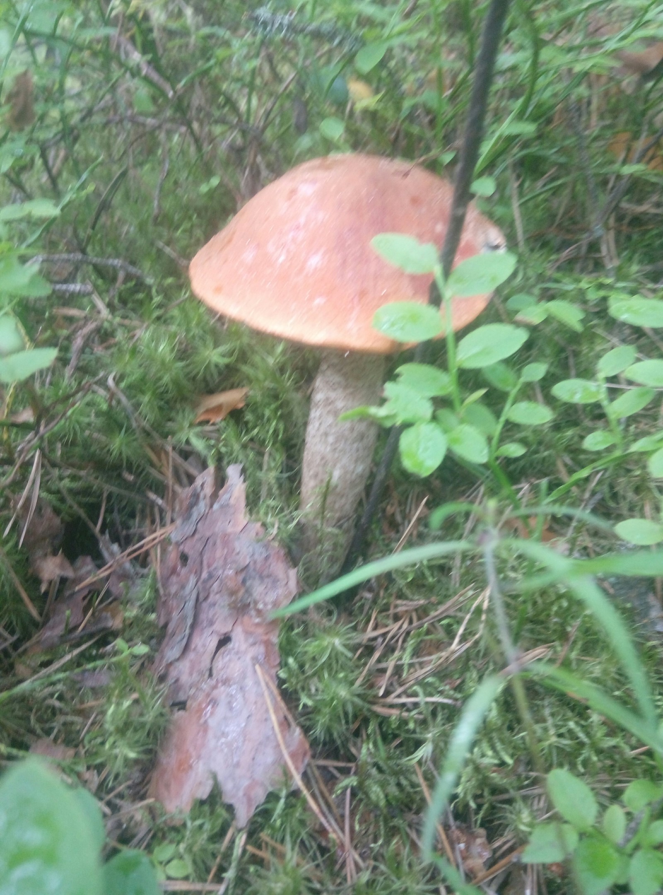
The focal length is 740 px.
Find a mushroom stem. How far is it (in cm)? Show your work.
Location: (337, 443)
Edges: (327, 572), (352, 351)
Span in pixels = sqrt((352 - 327)^2 + (572 - 351)^2) = 222 px
Real span: about 10.1 cm
Distance = focal length * real span / span in pixels = 740 * 10.1 / 222 = 33.7 cm
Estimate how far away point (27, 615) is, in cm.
33.2
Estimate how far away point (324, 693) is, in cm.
29.7
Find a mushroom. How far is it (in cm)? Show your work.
Location: (333, 297)
Edges: (333, 562), (344, 158)
Span in pixels = sqrt((344 - 333)^2 + (562 - 158)^2) = 404 px
Real span: about 15.6 cm
Distance = focal length * real span / span in pixels = 740 * 15.6 / 404 = 28.6 cm
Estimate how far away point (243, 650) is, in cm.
30.9
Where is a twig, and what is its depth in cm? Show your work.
Location: (92, 261)
Edges: (35, 255), (148, 277)
Span in pixels = sqrt((148 - 35)^2 + (277 - 255)^2) = 115 px
Real span: about 5.7 cm
Distance = focal length * real span / span in pixels = 740 * 5.7 / 115 = 36.7 cm
